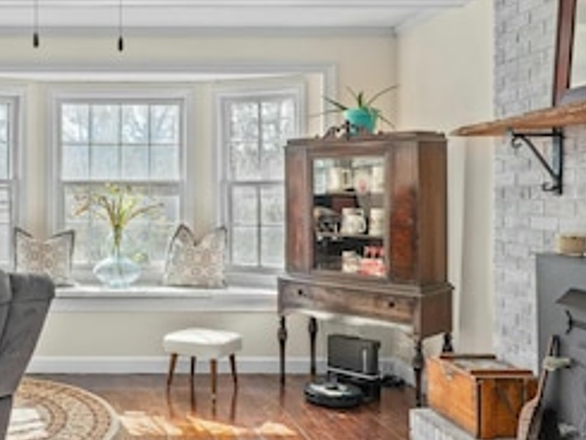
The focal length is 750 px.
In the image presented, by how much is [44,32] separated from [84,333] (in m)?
2.15

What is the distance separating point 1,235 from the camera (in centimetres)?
529

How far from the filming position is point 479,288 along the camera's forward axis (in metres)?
4.53

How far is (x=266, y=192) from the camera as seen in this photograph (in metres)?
5.70

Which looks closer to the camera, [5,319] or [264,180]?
[5,319]

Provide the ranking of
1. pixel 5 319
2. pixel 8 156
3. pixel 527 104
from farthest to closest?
pixel 8 156
pixel 527 104
pixel 5 319

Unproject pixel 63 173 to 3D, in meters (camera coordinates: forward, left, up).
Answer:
(5.49, 1.76, 0.36)

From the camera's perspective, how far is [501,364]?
389 cm

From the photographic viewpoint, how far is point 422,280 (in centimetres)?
440

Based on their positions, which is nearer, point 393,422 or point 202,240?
point 393,422

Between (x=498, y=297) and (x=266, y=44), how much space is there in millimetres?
2406

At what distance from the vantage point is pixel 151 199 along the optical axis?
18.5 feet

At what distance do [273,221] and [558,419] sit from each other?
2738 mm

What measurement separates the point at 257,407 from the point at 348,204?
53.5 inches

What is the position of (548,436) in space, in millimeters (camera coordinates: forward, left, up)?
(3401, -983, -871)

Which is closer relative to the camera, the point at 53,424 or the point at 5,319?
the point at 5,319

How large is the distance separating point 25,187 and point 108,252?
810mm

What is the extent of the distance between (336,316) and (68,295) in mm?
1841

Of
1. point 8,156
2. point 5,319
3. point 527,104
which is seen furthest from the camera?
point 8,156

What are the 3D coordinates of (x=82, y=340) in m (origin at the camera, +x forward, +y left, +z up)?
(5.14, 1.49, -0.86)

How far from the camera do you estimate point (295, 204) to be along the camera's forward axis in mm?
4862

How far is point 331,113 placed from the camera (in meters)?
5.44

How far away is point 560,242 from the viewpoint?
339cm
